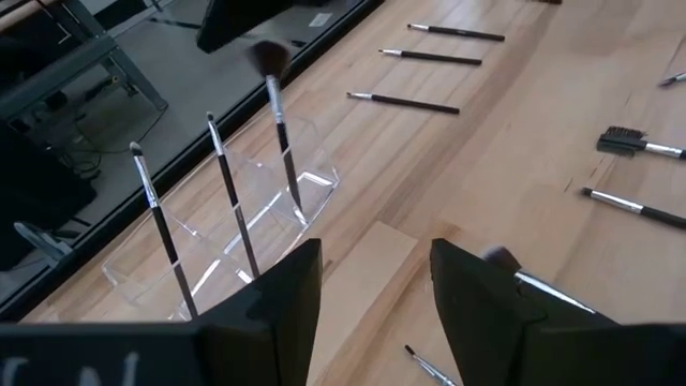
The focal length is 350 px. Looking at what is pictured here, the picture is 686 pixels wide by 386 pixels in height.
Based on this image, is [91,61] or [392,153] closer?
[392,153]

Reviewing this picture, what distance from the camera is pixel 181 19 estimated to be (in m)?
3.743

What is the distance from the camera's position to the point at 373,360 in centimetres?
22.8

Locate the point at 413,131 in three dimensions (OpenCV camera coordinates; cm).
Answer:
(6.8, -6.6, 35.4)

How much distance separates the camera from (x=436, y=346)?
0.222 metres

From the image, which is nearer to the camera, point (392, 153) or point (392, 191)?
point (392, 191)

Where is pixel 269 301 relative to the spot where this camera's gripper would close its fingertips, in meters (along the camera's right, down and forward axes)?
(-0.025, 0.001, -0.043)

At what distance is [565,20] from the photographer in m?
0.397

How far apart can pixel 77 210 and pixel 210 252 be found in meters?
2.230

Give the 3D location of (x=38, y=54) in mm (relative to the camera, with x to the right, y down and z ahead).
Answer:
(-1916, -884, 2141)

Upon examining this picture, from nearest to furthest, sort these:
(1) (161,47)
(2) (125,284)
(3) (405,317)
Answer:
(3) (405,317), (2) (125,284), (1) (161,47)

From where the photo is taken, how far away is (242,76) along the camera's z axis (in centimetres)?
251.6

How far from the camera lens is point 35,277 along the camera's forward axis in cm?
35.3

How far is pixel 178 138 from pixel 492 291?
2.454 metres

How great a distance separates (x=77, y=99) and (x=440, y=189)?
133.04 inches

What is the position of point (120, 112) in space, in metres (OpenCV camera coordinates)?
(-1.766, -0.659, 2.697)

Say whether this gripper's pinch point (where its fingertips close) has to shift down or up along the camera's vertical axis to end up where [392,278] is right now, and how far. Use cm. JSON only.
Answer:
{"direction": "down", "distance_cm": 4.3}

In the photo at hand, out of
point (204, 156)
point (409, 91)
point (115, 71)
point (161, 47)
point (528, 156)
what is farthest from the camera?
point (161, 47)

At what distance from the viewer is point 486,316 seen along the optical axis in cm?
7.2

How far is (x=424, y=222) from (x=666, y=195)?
6.58 inches

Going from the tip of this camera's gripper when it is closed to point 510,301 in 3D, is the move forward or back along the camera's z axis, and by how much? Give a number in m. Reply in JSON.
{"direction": "back", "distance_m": 0.043}

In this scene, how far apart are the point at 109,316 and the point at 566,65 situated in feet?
1.653

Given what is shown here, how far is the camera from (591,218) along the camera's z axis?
246 millimetres

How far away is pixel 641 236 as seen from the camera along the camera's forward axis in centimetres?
22.9

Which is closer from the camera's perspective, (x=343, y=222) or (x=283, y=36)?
(x=343, y=222)

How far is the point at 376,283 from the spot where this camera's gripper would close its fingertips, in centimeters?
15.9

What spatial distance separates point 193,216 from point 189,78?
2.778 meters
